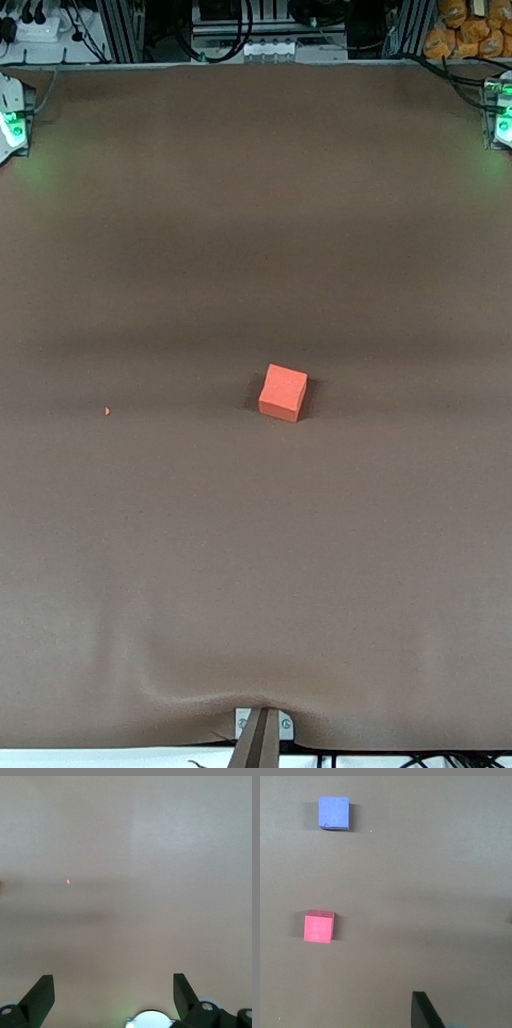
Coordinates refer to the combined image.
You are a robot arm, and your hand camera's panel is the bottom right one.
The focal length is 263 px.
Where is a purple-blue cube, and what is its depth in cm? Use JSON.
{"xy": [334, 812], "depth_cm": 53.1}
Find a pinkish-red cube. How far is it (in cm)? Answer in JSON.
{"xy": [319, 926], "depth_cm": 58.1}
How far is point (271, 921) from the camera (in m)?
0.640
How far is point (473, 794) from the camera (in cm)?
57.6
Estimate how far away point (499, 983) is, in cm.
66.5
